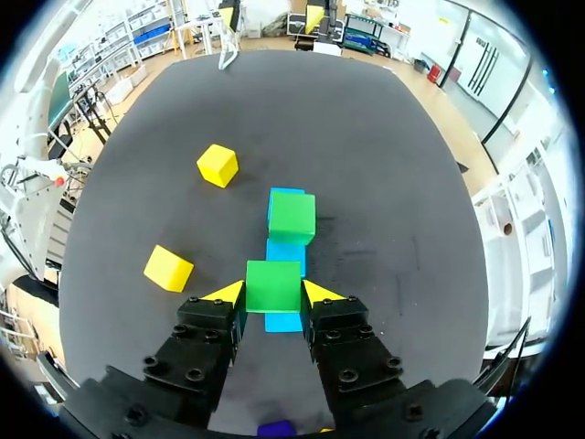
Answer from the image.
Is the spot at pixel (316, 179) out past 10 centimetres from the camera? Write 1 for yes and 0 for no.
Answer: 1
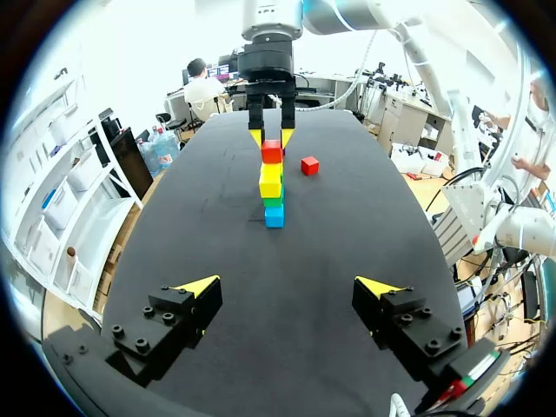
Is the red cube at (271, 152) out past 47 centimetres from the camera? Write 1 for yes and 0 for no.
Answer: 0
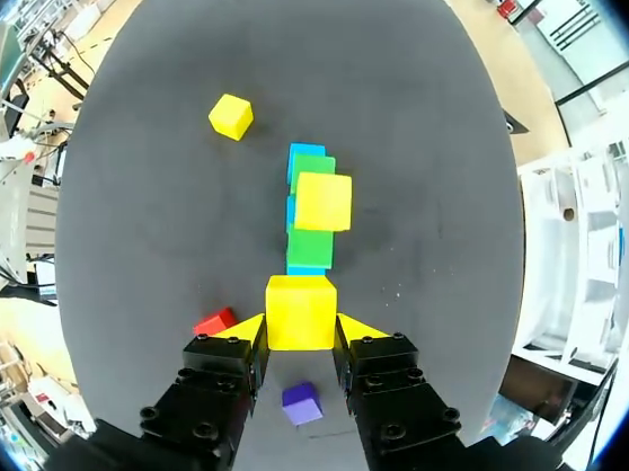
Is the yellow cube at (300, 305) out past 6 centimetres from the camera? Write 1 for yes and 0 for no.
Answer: 1
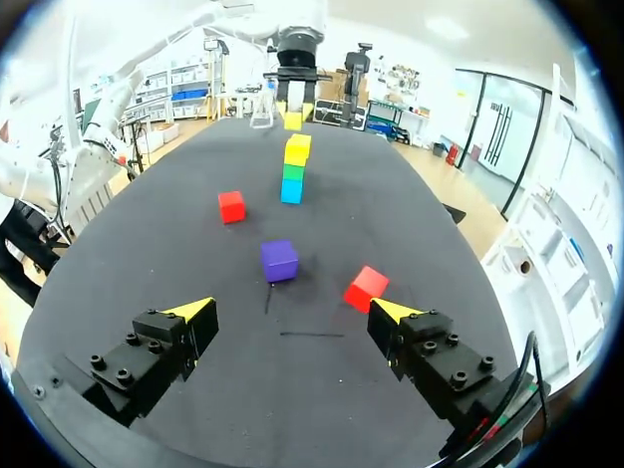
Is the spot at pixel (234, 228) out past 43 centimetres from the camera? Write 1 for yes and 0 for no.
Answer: 0
